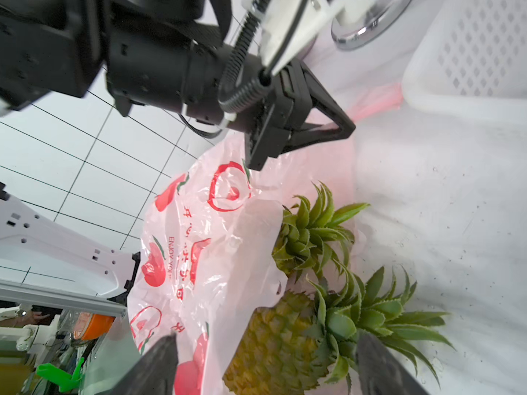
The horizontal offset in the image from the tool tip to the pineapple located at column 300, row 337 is 0.030 m right.
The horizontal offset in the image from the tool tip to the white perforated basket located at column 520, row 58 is 0.251 m right.
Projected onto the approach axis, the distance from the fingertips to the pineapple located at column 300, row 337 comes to 0.079 m.
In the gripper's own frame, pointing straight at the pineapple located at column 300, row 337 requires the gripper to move down.
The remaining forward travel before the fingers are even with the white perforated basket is 0.219 m.
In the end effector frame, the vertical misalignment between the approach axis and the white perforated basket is 0.103 m up.
